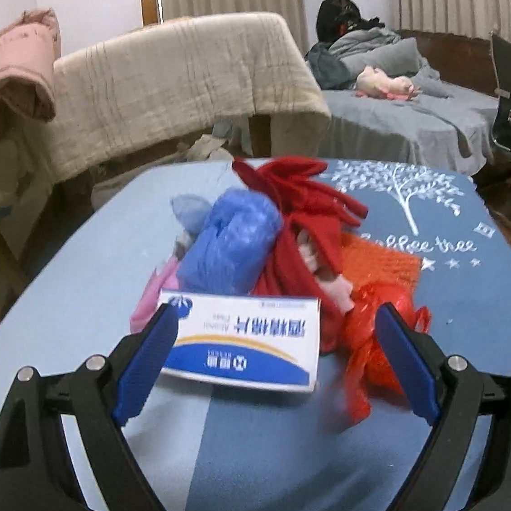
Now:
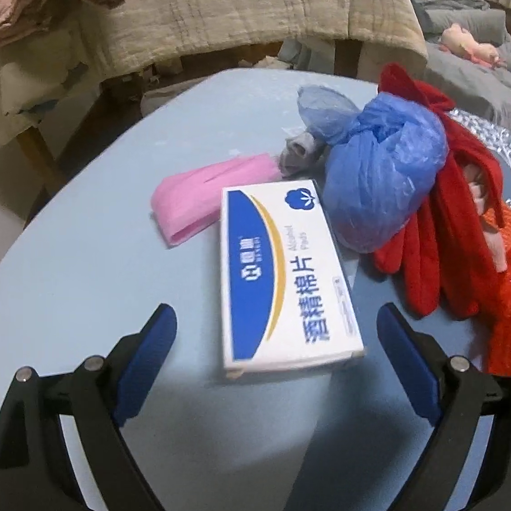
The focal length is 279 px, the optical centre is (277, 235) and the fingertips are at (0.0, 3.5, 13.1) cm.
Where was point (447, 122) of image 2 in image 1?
[296, 193]
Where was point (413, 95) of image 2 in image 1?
[255, 183]
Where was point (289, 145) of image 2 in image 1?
[176, 244]
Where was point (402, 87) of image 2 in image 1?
[247, 178]
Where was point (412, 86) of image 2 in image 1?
[255, 174]
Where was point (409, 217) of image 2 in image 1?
[252, 286]
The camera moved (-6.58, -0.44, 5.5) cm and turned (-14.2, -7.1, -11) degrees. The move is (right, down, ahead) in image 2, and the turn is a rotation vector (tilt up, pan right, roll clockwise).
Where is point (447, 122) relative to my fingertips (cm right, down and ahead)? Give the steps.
In image 1: (296, 193)
Lens distortion: too large to triangulate
Depth ≈ 16.2 cm
Right of the camera ≈ 12.3 cm
Down from the camera ≈ -8.2 cm
Offset = (right, down, depth) − fingertips = (12.3, -8.2, 16.2) − (0.0, 3.5, 13.1) = (12.3, -11.7, 3.1) cm
Would closing now pinch that exact spot? no
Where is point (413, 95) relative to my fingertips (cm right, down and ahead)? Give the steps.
In image 1: (255, 183)
Lens distortion: too large to triangulate
Depth ≈ 15.5 cm
Right of the camera ≈ 9.2 cm
Down from the camera ≈ -9.5 cm
Offset = (right, down, depth) − fingertips = (9.2, -9.5, 15.5) − (0.0, 3.5, 13.1) = (9.2, -13.0, 2.4) cm
Would closing now pinch that exact spot? no
